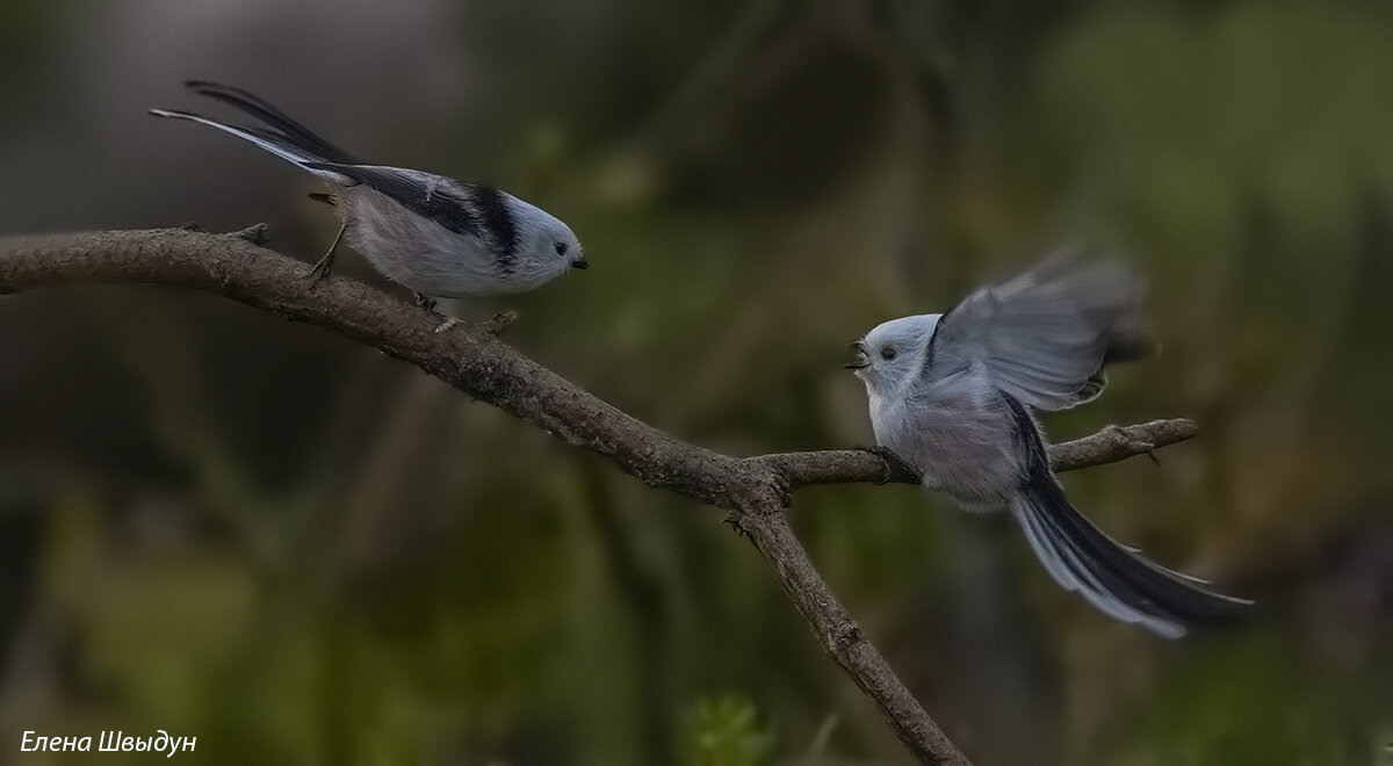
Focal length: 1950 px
Operator: Work out how far the perched bird at <410, 215> is from the camera's viewpoint.
Robot: 22.6 inches.
